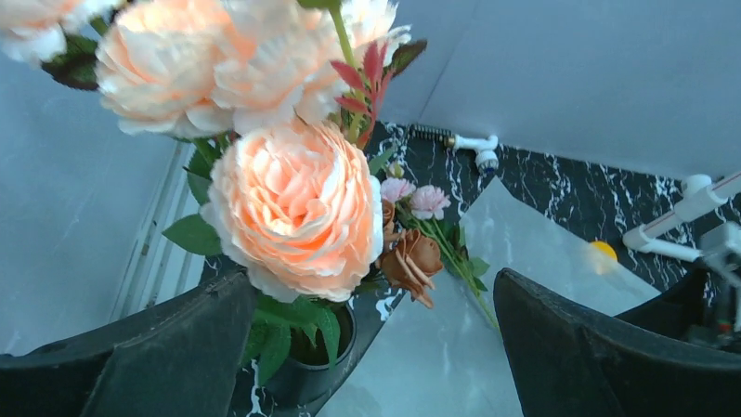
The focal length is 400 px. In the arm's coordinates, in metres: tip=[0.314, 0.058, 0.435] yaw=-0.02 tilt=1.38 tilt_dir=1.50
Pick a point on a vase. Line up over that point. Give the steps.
Vase: pixel (304, 380)
Where the gripper would land: (313, 366)
Gap right in the picture ≈ -0.002 m
Gap up in the picture ≈ -0.004 m
Picture right, in the arm's axes = (cos(yaw), sin(yaw)) = (cos(-0.02), sin(-0.02)) = (1.000, -0.020)
Picture up, in the arm's axes = (-sin(yaw), cos(yaw)) = (0.020, 1.000)
Move = gap right · picture right + gap up · picture up = -0.002 · (1.000, -0.020) + (-0.004) · (0.020, 1.000) = (-0.002, -0.004) m
New position = tip + move = (0.314, 0.058) + (-0.002, -0.004) = (0.312, 0.054) m
Distance to move = √((-0.002)² + (-0.004)²) = 0.004 m
Lined up before the move (within 0.02 m)? 0.004 < 0.02, so yes
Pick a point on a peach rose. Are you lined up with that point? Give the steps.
Peach rose: pixel (159, 53)
Where the gripper would land: (313, 366)
Gap right in the picture ≈ -0.090 m
Gap up in the picture ≈ 0.076 m
Picture right, in the arm's axes = (cos(yaw), sin(yaw)) = (cos(-0.02), sin(-0.02)) = (1.000, -0.020)
Picture up, in the arm's axes = (-sin(yaw), cos(yaw)) = (0.020, 1.000)
Move = gap right · picture right + gap up · picture up = -0.090 · (1.000, -0.020) + 0.076 · (0.020, 1.000) = (-0.088, 0.078) m
New position = tip + move = (0.314, 0.058) + (-0.088, 0.078) = (0.226, 0.136) m
Distance to move = √((-0.088)² + 0.078²) = 0.118 m
Lined up (within 0.02 m)? 0.118 ≥ 0.02, so no
